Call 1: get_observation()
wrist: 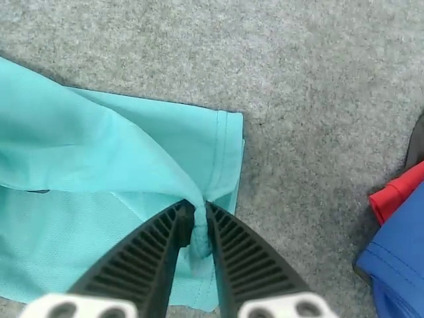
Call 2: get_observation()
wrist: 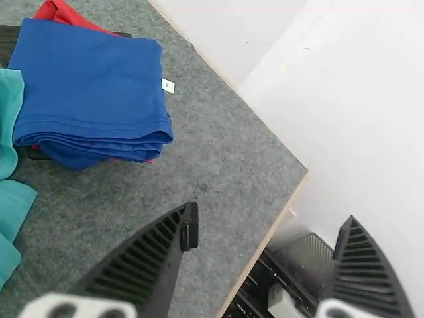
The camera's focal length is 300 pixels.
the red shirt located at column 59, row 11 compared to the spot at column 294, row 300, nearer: the red shirt located at column 59, row 11
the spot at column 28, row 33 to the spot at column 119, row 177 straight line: 17.1 cm
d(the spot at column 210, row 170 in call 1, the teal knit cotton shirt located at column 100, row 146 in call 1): 7.1 cm
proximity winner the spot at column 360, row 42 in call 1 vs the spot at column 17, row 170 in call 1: the spot at column 17, row 170 in call 1
